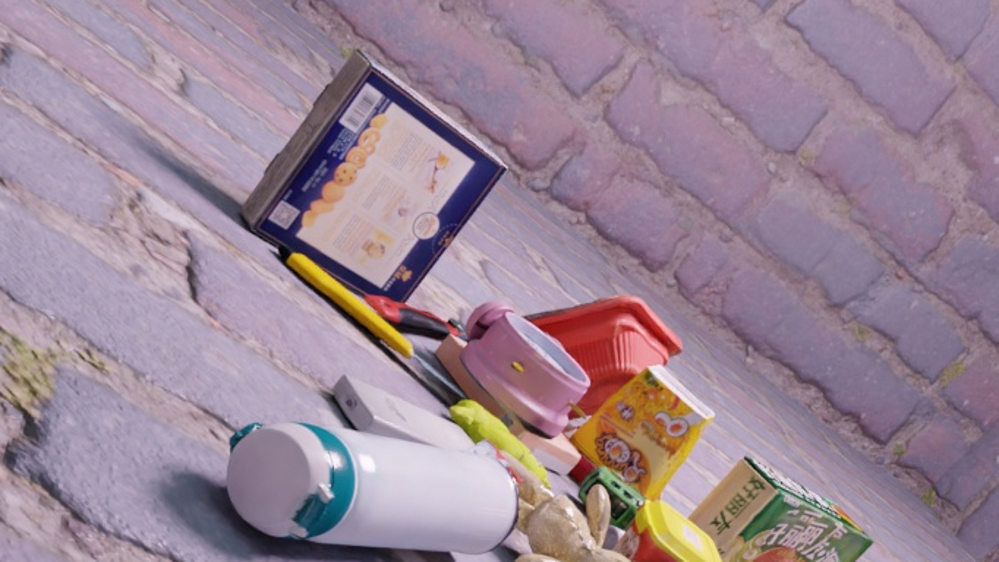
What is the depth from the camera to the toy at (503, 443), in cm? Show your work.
Edge pixels: (449, 407), (548, 479)
Actual size parallel to the image plane ~ 10.1 cm
Size in pixels = sqrt((548 - 449)**2 + (479 - 407)**2) = 122 px
Focal length ~ 1340 px
Depth = focal length * actual size / size in pixels = 1340 * 10.1 / 122 = 110.9 cm
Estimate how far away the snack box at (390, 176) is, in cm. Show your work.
Edge pixels: (407, 86), (284, 250)
Actual size parallel to the image plane ~ 18.7 cm
Size in pixels = sqrt((407 - 284)**2 + (250 - 86)**2) = 205 px
Depth = focal length * actual size / size in pixels = 1340 * 18.7 / 205 = 122.2 cm
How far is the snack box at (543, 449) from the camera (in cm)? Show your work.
Edge pixels: (437, 345), (576, 470)
Actual size parallel to the image plane ~ 17.4 cm
Size in pixels = sqrt((576 - 437)**2 + (470 - 345)**2) = 187 px
Depth = focal length * actual size / size in pixels = 1340 * 17.4 / 187 = 124.7 cm
